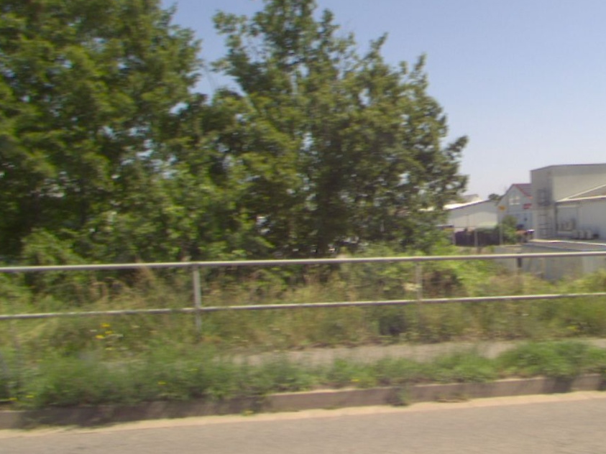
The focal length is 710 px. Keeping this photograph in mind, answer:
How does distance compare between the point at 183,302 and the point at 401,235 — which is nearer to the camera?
the point at 183,302

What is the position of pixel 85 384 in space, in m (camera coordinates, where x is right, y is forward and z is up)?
(-1.87, 6.68, -1.34)

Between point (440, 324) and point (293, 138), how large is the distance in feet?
14.3

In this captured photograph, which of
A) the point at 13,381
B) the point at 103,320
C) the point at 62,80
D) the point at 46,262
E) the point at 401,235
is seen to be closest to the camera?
the point at 13,381

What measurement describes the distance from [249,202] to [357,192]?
7.68 ft

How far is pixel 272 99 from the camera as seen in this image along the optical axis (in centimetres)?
1323

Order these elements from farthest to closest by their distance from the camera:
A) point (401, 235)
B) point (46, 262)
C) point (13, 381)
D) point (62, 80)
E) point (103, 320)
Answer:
point (401, 235), point (62, 80), point (46, 262), point (103, 320), point (13, 381)

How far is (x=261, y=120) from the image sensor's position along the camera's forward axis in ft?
38.6

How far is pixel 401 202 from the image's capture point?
50.5 feet

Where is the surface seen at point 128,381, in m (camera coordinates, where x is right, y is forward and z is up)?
(-1.56, 6.85, -1.37)

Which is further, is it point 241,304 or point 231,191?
point 231,191

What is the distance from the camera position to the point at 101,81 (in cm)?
1327

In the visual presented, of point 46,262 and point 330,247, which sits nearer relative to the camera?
point 46,262

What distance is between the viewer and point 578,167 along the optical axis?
60.7m

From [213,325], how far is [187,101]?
4419 mm

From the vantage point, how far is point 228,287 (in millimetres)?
11212

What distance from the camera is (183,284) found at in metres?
10.1

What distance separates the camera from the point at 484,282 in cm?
1033

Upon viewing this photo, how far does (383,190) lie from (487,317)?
200 inches

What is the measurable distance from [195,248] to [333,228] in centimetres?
222

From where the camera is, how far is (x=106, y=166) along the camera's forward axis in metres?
13.2

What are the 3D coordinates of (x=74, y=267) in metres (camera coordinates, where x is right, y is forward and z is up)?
(-3.57, 12.26, -0.63)

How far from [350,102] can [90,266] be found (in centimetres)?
492
